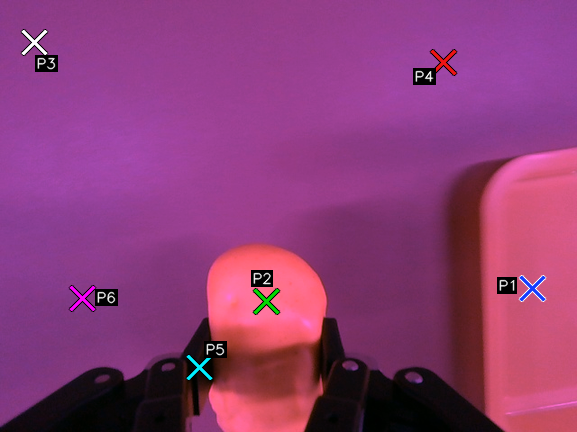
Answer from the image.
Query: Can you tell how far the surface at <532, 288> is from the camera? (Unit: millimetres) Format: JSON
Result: {"result_mm": 275}
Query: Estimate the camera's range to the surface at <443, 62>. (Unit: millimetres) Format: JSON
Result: {"result_mm": 246}
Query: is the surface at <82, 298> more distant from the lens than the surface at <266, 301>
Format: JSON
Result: {"result": true}
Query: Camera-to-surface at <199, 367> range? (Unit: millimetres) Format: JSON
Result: {"result_mm": 127}
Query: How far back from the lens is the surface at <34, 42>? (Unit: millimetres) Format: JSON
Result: {"result_mm": 230}
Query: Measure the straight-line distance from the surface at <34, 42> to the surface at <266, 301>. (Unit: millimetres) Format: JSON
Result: {"result_mm": 238}
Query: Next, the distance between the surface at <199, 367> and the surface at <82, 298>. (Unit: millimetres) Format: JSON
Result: {"result_mm": 184}
